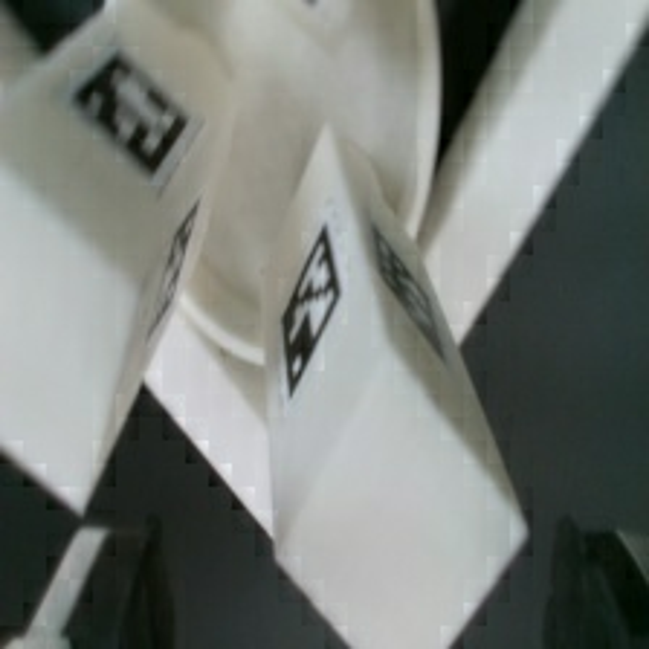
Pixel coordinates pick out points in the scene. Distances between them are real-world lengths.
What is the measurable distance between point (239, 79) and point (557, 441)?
0.496ft

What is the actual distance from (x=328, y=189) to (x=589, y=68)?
0.079 m

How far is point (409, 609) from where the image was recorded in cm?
9.4

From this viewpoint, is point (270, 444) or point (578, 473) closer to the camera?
point (270, 444)

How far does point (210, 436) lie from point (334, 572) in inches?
3.27

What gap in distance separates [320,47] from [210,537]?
131 mm

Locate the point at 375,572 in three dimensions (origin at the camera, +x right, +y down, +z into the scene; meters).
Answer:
(0.009, 0.029, 0.094)

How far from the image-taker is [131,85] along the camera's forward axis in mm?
115

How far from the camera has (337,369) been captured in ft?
0.305

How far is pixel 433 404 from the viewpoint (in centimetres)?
8.3

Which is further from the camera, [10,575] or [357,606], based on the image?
[10,575]

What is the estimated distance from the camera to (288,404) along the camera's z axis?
108 mm

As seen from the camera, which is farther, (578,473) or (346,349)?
(578,473)

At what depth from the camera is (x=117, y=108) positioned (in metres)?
0.108

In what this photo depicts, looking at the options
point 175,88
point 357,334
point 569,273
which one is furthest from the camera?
point 569,273

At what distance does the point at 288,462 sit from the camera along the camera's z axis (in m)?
0.100

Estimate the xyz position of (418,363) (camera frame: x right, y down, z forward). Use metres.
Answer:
(0.017, 0.005, 0.087)

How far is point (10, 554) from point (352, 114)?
0.644ft

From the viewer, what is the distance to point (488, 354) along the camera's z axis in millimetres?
185

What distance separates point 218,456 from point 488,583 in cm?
10.4

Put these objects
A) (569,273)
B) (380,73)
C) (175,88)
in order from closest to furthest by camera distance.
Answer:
(175,88), (380,73), (569,273)

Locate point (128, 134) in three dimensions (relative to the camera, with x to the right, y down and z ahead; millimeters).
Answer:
(-47, -24, 107)

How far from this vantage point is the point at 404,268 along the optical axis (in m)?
0.117
